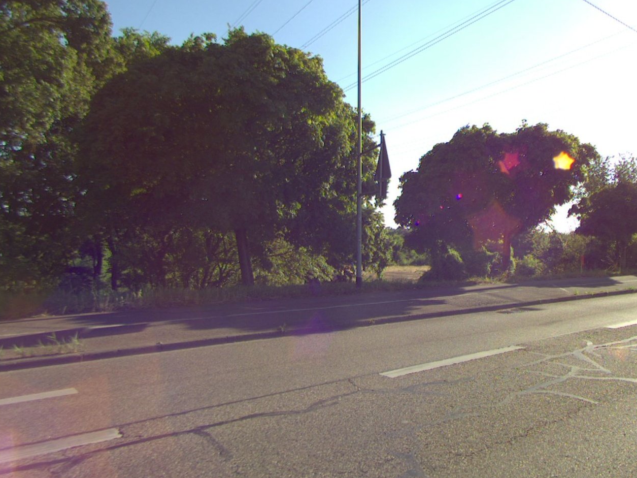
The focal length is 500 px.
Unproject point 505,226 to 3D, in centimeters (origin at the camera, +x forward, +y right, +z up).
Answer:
(1863, 714, 44)

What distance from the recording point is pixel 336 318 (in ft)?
31.5

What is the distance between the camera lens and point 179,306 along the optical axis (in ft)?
35.2

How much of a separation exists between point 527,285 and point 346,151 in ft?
24.7

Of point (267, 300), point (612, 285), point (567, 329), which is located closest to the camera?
point (567, 329)

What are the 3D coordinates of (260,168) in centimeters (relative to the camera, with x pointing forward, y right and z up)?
(1201, -132, 159)

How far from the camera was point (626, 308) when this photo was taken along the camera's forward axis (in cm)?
1149

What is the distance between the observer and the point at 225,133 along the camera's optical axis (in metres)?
11.4

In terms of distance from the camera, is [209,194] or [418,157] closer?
[209,194]

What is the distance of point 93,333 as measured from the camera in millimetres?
7949

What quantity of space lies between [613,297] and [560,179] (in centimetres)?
648

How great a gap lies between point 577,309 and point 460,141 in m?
7.04

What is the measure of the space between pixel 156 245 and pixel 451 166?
10803 millimetres

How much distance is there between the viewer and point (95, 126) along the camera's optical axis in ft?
36.8

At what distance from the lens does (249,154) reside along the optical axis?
14168 mm

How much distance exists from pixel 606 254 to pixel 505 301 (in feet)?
78.9

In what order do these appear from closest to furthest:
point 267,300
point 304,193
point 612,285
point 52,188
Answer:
point 267,300
point 304,193
point 612,285
point 52,188

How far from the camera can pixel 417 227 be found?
19129 mm

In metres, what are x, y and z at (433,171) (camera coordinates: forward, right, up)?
(16.66, 3.87, 2.19)

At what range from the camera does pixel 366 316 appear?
32.6 feet

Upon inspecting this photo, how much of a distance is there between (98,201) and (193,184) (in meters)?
3.61

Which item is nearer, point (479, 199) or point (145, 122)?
point (145, 122)

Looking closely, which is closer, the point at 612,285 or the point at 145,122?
the point at 145,122
